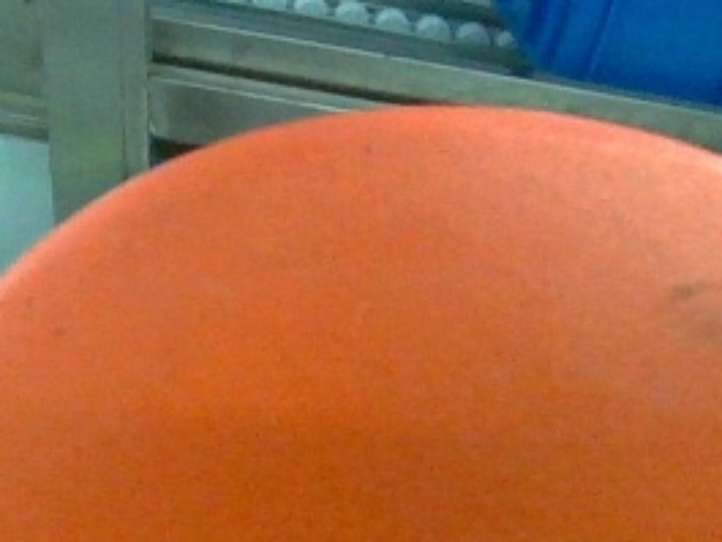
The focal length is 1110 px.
What's the camera depth reading for the spot at (x=459, y=450)?
[a] 0.9 centimeters
[b] 6.7 centimeters
[c] 1.8 centimeters
[d] 3.5 centimeters
b
What's the distance to the spot at (x=222, y=445) from the camera position?
[a] 6.7 centimeters
[b] 3.8 centimeters
a
Is the spot at (x=325, y=186) farther from the camera than the spot at (x=58, y=156)?
[a] No
[b] Yes
a
In the actual world, the spot at (x=47, y=309) is how far from the spot at (x=325, y=186)?
[a] 4.6 centimeters
[b] 0.5 centimeters
[c] 1.0 centimeters
[d] 2.2 centimeters
d
depth from camera for the spot at (x=47, y=309)
[a] 25.7 centimeters
[b] 7.4 centimeters
[c] 13.8 centimeters
[d] 48.1 centimeters
b
Which is farther out, the spot at (x=317, y=284) or the spot at (x=36, y=39)?
[a] the spot at (x=317, y=284)
[b] the spot at (x=36, y=39)
b
Find the distance between the spot at (x=58, y=156) and the spot at (x=317, y=284).
[a] 38.1 centimeters
[b] 66.8 centimeters
[c] 21.8 centimeters
[d] 12.4 centimeters
b
